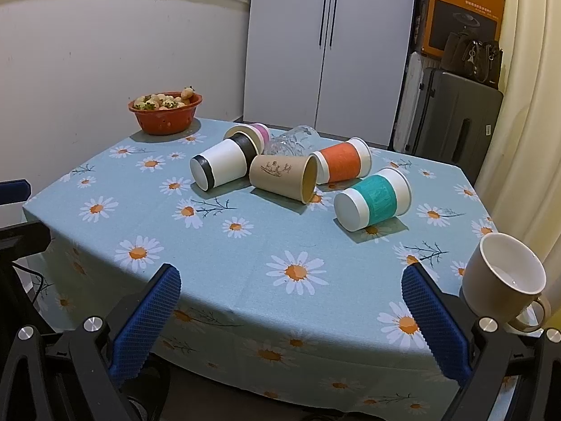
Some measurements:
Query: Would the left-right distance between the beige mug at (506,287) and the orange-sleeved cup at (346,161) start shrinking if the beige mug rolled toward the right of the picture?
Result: no
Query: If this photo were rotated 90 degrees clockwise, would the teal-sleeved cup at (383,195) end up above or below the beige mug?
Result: above
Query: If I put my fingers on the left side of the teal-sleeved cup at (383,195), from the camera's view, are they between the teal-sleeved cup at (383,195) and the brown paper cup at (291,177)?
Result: yes
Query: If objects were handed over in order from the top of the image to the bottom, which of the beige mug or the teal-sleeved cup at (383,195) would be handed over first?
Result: the teal-sleeved cup
